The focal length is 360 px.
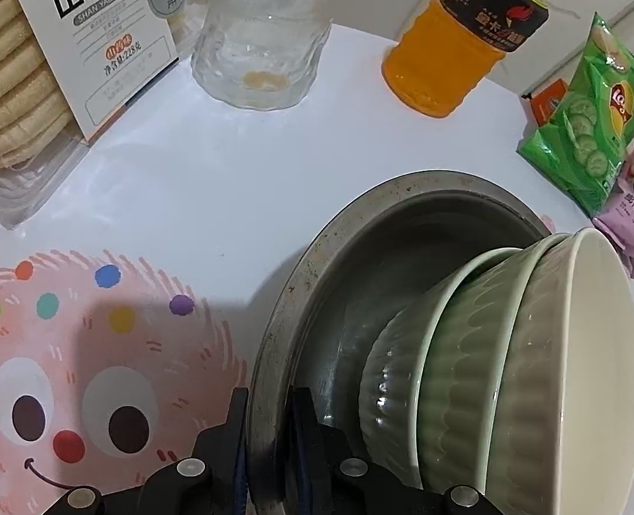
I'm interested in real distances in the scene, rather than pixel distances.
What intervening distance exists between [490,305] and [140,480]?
0.154m

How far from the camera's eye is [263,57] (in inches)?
6.80

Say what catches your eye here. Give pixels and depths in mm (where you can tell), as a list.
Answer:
- glass (266,47)
- desk (184,199): 172 mm
- bench (213,175): 182 mm
- metal plate (313,269): 99 mm
- stacked bowls (465,380): 84 mm

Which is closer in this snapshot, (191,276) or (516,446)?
(516,446)

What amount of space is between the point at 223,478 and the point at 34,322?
126 mm

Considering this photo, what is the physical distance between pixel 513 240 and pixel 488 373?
0.322ft

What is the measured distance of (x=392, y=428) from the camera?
0.104m

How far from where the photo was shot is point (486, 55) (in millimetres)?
193

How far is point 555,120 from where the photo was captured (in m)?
0.263

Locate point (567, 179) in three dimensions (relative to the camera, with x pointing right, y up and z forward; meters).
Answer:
(0.247, 0.084, 0.287)

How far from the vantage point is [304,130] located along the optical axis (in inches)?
8.33

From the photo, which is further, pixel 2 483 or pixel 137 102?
pixel 137 102

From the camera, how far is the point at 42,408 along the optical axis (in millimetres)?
117

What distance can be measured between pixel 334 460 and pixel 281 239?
0.122m

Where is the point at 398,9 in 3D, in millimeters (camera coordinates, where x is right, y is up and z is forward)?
(113, 318, 373)

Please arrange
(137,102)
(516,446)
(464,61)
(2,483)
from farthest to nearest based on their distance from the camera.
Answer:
(464,61) → (137,102) → (2,483) → (516,446)

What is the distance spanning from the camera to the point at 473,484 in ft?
0.230

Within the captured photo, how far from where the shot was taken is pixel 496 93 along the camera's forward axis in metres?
0.319
